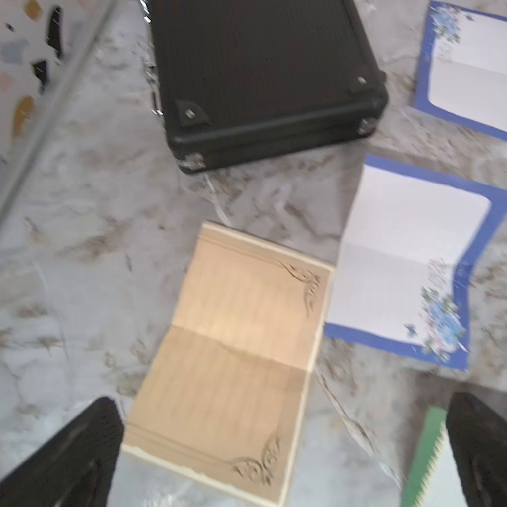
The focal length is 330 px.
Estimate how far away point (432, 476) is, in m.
0.264
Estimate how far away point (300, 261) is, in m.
0.310
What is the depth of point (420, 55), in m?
0.389
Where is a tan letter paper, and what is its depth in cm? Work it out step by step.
Position in the image: (243, 361)
Edge pixels: (165, 336), (308, 389)
Span in the image = √((308 − 165)² + (389 − 336)²) = 153 px
Actual span ≈ 13.0 cm
Depth = focal length × actual span ÷ span in the image = 330 × 13.0 ÷ 153 = 28.0 cm
